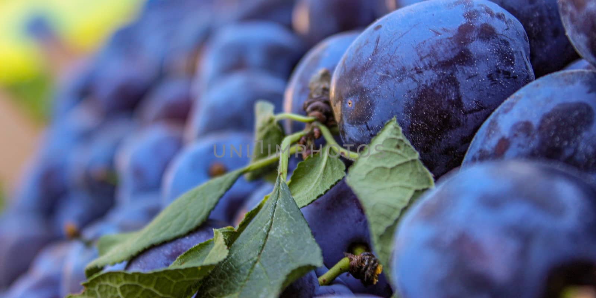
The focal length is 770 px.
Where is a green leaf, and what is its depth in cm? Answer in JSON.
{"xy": [165, 223], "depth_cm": 16.0}
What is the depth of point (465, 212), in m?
0.106
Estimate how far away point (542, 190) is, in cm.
10.5
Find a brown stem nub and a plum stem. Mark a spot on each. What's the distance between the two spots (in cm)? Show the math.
Brown stem nub: pixel (320, 98), depth ~ 16.4 cm
Plum stem: pixel (267, 161), depth ~ 16.3 cm
Gap across the image ~ 1.7 cm
Depth gap = 16.4 - 16.3 = 0.1 cm
Total distance = sqrt(gap across the image**2 + depth gap**2) = sqrt(1.7**2 + 0.1**2) = 1.7 cm
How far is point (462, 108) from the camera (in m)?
0.137
